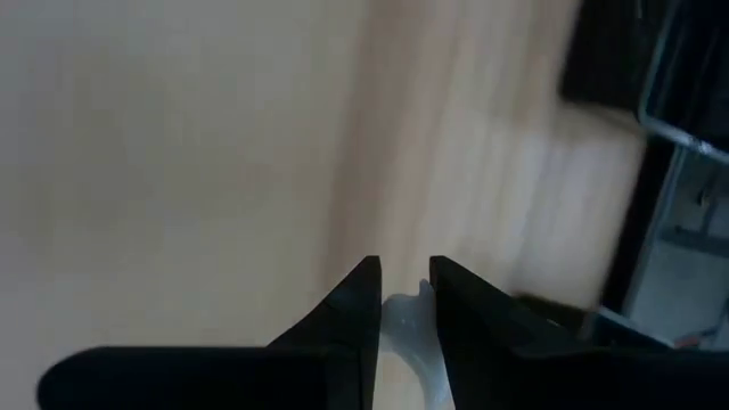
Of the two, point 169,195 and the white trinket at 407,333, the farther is point 169,195.
